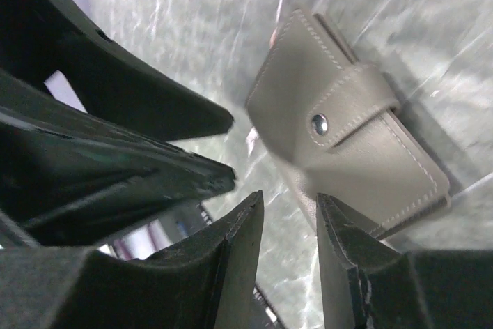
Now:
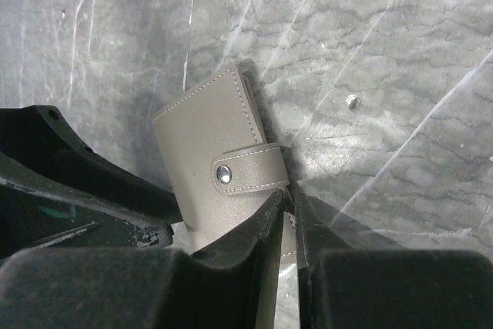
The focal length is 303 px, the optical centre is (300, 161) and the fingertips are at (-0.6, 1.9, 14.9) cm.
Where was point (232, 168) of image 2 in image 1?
[327, 112]
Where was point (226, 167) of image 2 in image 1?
[321, 115]
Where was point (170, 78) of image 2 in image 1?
[263, 6]
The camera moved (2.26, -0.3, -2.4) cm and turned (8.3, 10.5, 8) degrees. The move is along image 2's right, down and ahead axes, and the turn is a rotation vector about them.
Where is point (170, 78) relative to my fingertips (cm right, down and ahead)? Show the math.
Same point in image 1: (263, 6)
Lens distortion: small
With the camera's turn undone = (263, 6) rotated by (-8.3, -10.5, -8) degrees = (191, 63)
Parallax in x = 191 - 170 = 21 px
Pixels from centre = 191 - 300 = -109 px
Depth = (focal length * move right - pixels from centre * move ahead) / parallax = (303 * 2.26 - (-109) * (-2.4)) / 21 = (684.78 - 261.6) / 21 = 423.18 / 21 = 20.2 cm
Right of the camera = (x - centre x) * depth / focal length = (170 - 300) * 20.2 / 303 = -8.7 cm
Down from the camera = (y - centre y) * depth / focal length = (78 - 161) * 20.2 / 303 = -5.5 cm
From the fingertips = (right, down, depth) - fingertips = (-8.7, -5.5, 20.2) - (-0.6, 1.9, 14.9) = (-8.1, -7.4, 5.3) cm
Would the fingertips close on that exact spot? no
